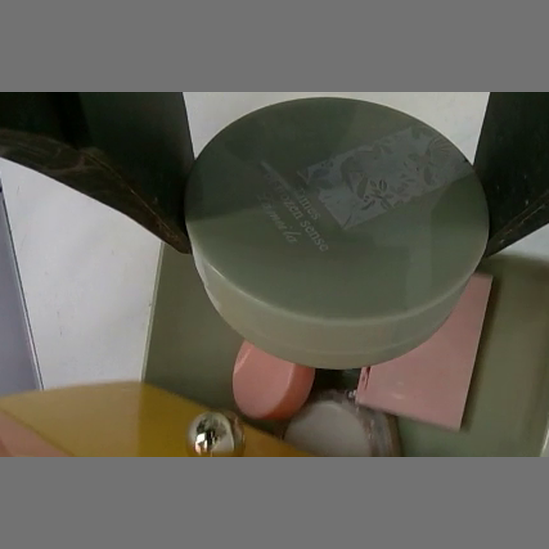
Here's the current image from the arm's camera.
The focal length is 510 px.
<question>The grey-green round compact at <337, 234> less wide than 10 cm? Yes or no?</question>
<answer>Yes</answer>
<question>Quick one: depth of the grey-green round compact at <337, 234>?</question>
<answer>Approx. 11.4 cm</answer>
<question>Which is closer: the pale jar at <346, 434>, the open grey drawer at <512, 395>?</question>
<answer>The open grey drawer</answer>
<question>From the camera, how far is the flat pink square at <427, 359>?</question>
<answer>Approx. 24.0 cm</answer>
